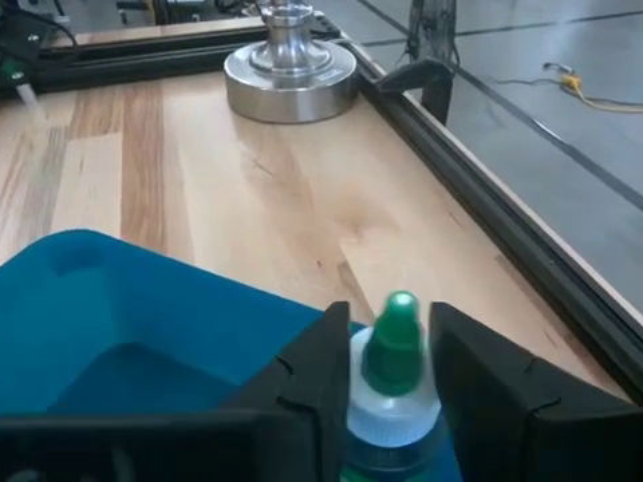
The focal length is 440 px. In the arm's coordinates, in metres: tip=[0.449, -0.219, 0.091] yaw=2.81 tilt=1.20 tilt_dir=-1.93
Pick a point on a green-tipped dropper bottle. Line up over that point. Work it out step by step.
Green-tipped dropper bottle: pixel (387, 375)
Where the gripper would land: (357, 475)
Gap right in the picture: about -0.003 m
Gap up in the picture: about -0.020 m, ignoring height (the point only appears above the landing spot because of the viewpoint)
Picture right, in the arm's axes = (cos(yaw), sin(yaw)) = (cos(2.81), sin(2.81)) = (-0.946, 0.326)
Picture up, in the arm's axes = (-sin(yaw), cos(yaw)) = (-0.326, -0.946)
Move = gap right * picture right + gap up * picture up = -0.003 * (-0.946, 0.326) + (-0.020) * (-0.326, -0.946) = (0.009, 0.018) m
New position = tip + move = (0.449, -0.219) + (0.009, 0.018) = (0.458, -0.201) m
Distance to move = sqrt(0.009^2 + 0.018^2) = 0.02012 m
Lined up before the move (within 0.02 m)? 0.02012 >= 0.02, so no
